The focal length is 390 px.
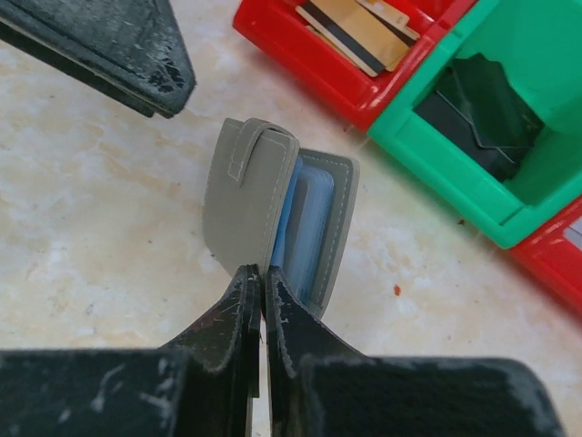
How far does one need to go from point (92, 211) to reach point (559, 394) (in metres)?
0.323

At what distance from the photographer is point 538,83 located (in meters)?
0.343

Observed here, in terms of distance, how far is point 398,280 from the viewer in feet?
0.870

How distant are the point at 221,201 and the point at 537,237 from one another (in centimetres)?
20.0

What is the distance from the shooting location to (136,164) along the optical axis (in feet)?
0.807

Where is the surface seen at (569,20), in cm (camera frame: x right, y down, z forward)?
(20.3, -14.5, 29.5)

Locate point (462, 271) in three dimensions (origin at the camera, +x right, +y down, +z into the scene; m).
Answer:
(0.120, 0.037, 0.280)

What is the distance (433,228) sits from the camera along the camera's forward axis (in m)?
0.287

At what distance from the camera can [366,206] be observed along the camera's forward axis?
0.278m

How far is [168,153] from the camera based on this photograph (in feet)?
0.834

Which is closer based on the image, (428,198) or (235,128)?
(235,128)

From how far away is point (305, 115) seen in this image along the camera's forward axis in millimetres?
292

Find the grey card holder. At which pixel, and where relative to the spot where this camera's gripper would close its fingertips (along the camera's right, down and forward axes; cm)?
(251, 196), offset (-0.5, -3.0, 0.4)

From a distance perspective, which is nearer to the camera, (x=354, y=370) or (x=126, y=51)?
(x=354, y=370)

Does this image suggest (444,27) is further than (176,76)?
Yes

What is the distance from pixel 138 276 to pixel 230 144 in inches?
3.83

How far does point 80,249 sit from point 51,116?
0.092 meters

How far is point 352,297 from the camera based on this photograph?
0.828ft
